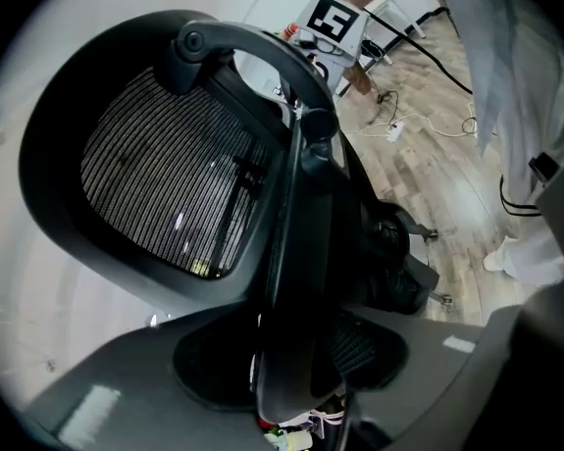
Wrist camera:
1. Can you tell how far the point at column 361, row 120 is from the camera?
1.531 m
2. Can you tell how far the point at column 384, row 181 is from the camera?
1.083 m
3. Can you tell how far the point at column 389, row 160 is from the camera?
1.068 m
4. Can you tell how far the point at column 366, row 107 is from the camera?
1.495 m
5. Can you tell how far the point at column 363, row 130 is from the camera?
1.457 m
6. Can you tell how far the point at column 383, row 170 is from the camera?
1.114 m
